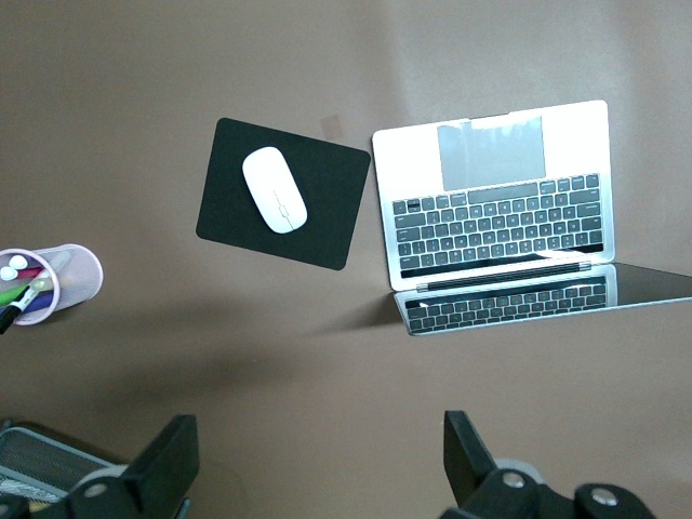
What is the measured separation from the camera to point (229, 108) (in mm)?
541

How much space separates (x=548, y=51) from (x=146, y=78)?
516 millimetres

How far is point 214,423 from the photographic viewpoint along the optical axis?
23.60 inches

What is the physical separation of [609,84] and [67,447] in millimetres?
868

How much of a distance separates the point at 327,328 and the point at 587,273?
13.72 inches

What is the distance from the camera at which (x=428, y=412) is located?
0.593 m

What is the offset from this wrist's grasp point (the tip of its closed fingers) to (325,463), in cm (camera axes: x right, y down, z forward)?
(-2.4, 22.7, 44.1)

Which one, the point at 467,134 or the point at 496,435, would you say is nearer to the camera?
the point at 467,134

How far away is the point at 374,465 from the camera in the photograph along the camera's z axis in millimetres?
605

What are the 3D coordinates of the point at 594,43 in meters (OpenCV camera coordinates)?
(0.309, -0.278, 0.524)

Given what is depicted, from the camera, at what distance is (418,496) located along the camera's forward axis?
61.1cm

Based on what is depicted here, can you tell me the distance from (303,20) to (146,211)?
32.2 cm

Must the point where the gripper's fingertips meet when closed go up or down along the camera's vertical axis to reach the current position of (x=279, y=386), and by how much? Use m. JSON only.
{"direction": "down", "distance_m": 0.111}

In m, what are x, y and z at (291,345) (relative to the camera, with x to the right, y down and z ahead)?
(-0.080, 0.113, 0.582)

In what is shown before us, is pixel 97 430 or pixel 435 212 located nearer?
pixel 435 212

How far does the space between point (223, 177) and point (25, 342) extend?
370 mm

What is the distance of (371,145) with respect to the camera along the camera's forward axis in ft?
1.788

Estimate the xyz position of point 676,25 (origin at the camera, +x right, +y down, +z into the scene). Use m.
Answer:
(0.407, -0.297, 0.520)

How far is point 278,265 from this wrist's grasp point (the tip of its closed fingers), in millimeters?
417

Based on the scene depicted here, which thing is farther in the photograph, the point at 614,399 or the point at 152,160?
the point at 614,399

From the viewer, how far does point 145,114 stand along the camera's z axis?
543 millimetres

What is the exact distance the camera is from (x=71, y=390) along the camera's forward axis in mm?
596

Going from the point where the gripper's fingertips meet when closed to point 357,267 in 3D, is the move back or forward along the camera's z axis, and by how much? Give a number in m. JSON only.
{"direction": "forward", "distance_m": 0.402}

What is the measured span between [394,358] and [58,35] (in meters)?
0.608

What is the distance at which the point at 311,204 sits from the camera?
0.555 metres
